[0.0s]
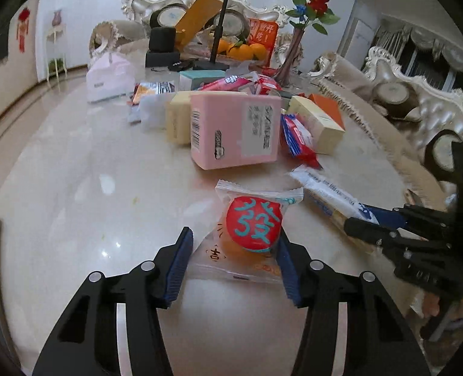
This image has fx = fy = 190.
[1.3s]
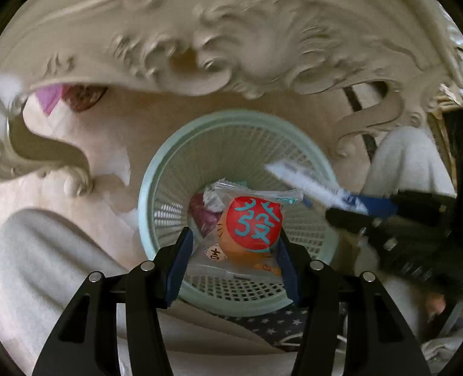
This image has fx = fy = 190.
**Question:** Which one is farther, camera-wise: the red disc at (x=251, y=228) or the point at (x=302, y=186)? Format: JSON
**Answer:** {"answer": "point at (x=302, y=186)"}

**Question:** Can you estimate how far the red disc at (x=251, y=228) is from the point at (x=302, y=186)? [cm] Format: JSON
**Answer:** {"answer_cm": 8.9}

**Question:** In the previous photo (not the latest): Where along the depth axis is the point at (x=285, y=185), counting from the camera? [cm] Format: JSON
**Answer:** {"answer_cm": 18.4}

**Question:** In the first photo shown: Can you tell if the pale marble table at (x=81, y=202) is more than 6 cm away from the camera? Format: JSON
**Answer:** {"answer": true}

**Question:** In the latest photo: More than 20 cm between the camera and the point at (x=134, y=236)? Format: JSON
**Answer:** {"answer": true}

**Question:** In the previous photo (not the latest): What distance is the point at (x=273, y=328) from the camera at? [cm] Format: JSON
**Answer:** {"answer_cm": 9.3}

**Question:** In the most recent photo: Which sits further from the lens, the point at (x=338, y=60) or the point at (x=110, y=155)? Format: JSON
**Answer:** {"answer": "point at (x=110, y=155)"}

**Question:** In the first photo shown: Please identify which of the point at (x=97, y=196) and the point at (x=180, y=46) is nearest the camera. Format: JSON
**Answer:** {"answer": "point at (x=97, y=196)"}

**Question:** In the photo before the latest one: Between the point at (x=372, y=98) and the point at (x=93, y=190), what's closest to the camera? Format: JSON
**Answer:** {"answer": "point at (x=93, y=190)"}

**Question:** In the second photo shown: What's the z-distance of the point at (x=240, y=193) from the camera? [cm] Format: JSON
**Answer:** {"answer_cm": 10.6}

